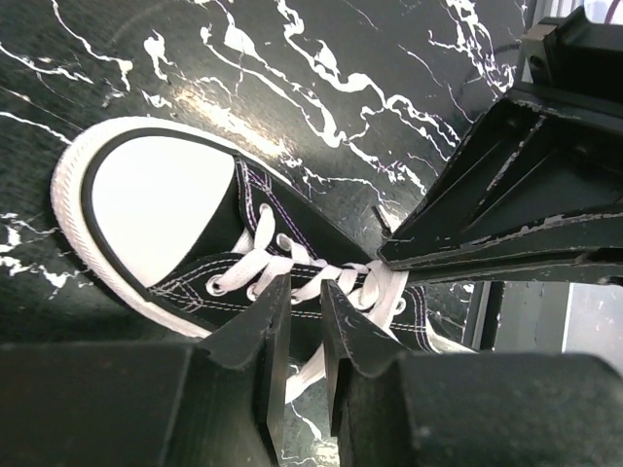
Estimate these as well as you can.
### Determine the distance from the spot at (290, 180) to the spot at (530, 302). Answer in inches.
11.1

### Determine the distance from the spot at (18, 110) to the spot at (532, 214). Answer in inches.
7.9

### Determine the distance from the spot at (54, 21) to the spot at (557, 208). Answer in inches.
8.4

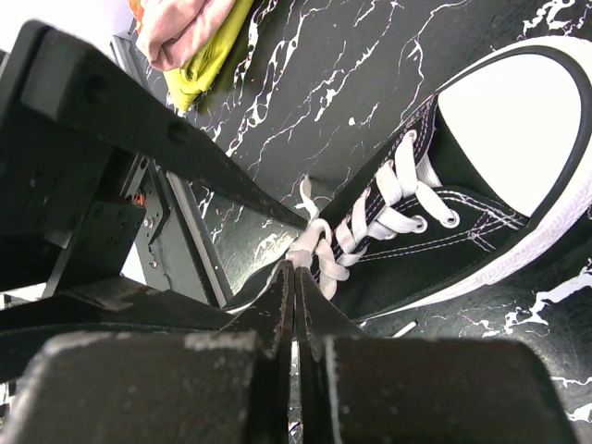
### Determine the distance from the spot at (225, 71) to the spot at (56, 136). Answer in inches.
11.4

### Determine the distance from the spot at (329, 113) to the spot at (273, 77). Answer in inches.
3.2

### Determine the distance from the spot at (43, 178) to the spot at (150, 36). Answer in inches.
10.5

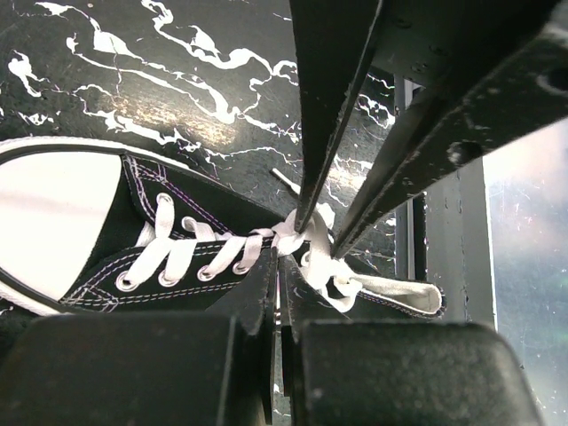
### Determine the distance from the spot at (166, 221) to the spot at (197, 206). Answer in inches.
1.0

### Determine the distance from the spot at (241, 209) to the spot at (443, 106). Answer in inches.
5.1

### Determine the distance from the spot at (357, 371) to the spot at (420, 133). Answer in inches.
3.2

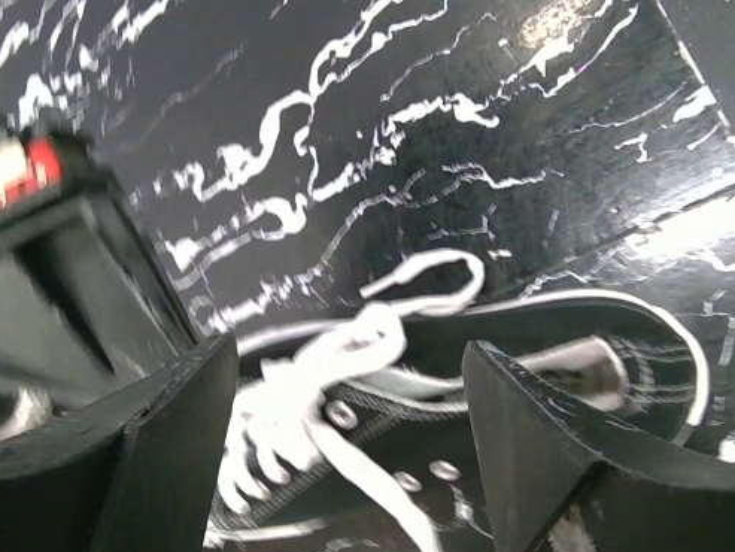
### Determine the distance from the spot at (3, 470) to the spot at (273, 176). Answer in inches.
9.6

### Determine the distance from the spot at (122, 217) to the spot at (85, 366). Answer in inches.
1.7

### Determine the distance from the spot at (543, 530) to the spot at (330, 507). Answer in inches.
6.6

